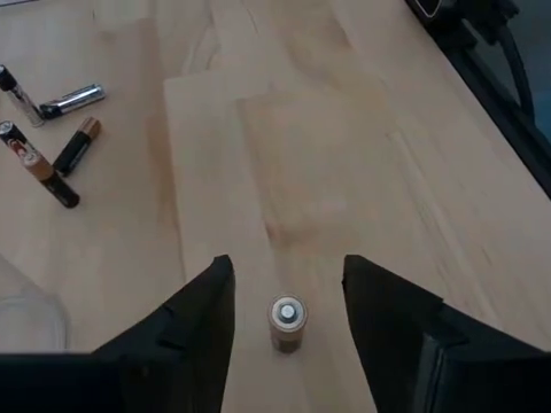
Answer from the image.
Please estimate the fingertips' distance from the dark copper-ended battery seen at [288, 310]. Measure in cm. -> 2.6 centimeters
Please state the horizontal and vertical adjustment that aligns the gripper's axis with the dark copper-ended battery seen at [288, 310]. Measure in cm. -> 0.4 centimeters to the right, 2.2 centimeters down
